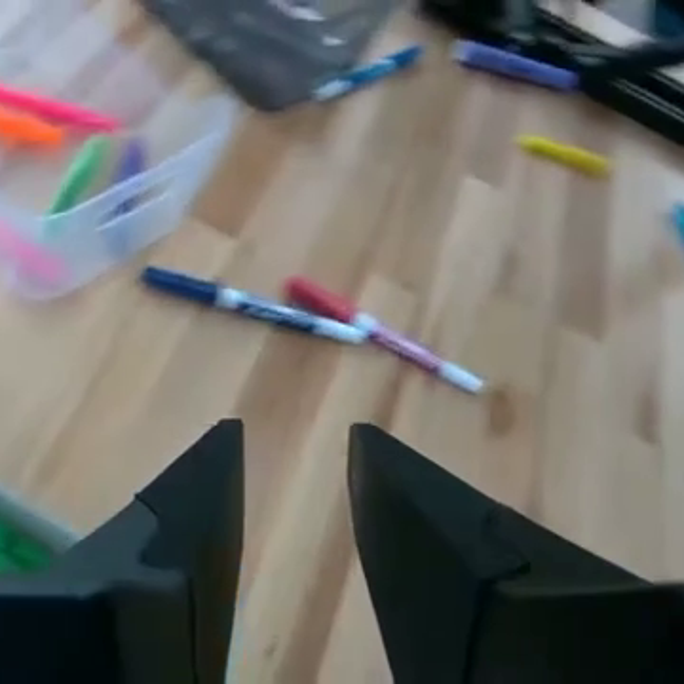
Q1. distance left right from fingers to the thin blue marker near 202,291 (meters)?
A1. left 0.039m

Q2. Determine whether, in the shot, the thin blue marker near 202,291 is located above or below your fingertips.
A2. above

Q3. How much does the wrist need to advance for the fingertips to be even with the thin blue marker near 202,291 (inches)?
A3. 9.7in

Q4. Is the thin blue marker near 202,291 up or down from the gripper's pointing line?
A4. down

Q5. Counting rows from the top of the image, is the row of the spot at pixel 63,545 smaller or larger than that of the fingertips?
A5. larger

